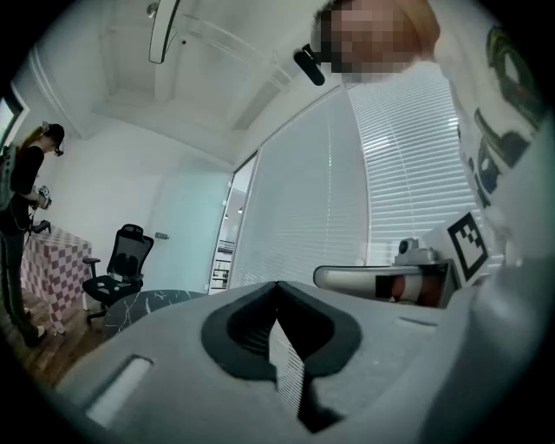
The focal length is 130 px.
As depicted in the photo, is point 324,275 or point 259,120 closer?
point 324,275

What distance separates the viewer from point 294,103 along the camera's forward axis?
3.868 feet

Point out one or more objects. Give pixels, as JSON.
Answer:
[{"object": "office chair", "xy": [120, 259]}]

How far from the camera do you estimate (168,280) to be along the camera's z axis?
1466 mm

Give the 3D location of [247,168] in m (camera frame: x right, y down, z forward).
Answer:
(-0.513, -0.863, 2.074)

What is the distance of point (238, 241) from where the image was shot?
1.254 metres

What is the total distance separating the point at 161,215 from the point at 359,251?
7.378ft

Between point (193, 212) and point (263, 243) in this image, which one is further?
point (193, 212)

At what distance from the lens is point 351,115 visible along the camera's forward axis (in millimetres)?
591

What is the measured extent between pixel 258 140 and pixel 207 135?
1205mm

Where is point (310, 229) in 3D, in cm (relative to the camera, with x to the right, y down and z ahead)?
(16.4, 4.7, 64.1)

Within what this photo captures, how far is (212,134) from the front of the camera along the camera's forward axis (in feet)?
6.812

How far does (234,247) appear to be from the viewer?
4.131 feet

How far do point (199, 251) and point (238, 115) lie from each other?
2737 mm

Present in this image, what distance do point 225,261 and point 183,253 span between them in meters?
0.900

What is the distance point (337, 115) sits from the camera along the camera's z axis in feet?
2.217

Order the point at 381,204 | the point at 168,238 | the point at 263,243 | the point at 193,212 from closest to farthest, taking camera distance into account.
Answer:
the point at 381,204 < the point at 263,243 < the point at 168,238 < the point at 193,212

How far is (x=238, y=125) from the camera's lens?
2.448 m
